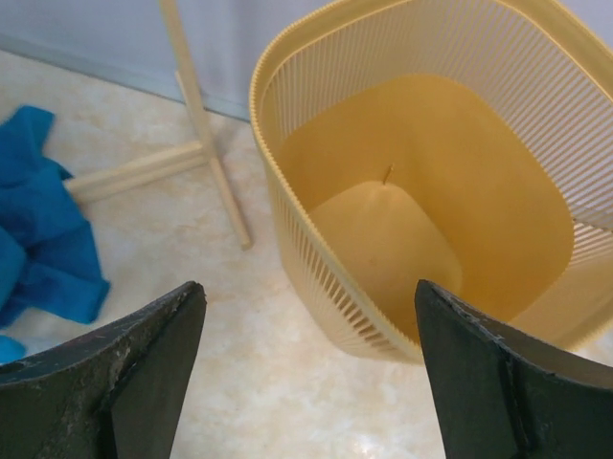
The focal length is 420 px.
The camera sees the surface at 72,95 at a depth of 0.58 metres.
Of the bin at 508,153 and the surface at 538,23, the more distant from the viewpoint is the bin at 508,153.
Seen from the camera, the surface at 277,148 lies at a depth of 0.31 metres.
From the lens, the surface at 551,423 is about 0.06 metres away.
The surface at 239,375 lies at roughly 0.47 metres from the camera.
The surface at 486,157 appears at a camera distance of 0.39 metres.
